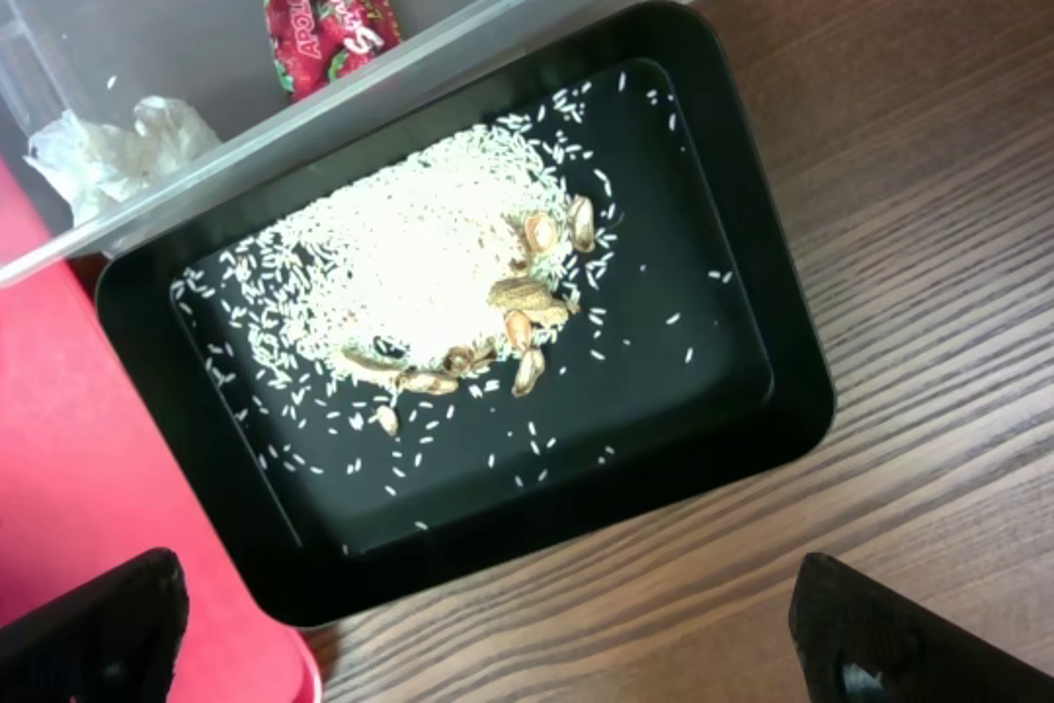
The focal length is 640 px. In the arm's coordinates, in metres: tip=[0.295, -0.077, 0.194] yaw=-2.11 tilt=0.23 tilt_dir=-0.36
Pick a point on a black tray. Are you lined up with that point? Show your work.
Black tray: pixel (703, 420)
Spot straight below the gripper: (507, 339)
Gap right in the picture ≈ 0.093 m
Gap up in the picture ≈ -0.038 m
Picture right, in the arm's axes = (cos(yaw), sin(yaw)) = (cos(-2.11), sin(-2.11)) = (-0.513, -0.858)
Picture up, in the arm's axes = (-sin(yaw), cos(yaw)) = (0.858, -0.513)
Move = gap right × picture right + gap up × picture up = 0.093 × (-0.513, -0.858) + (-0.038) × (0.858, -0.513) = (-0.080, -0.060) m
Goal = tip + move = (0.295, -0.077) + (-0.080, -0.060) = (0.215, -0.137) m
Distance to move = √((-0.080)² + (-0.060)²) = 0.100 m
Lined up (within 0.02 m)? 0.100 ≥ 0.02, so no
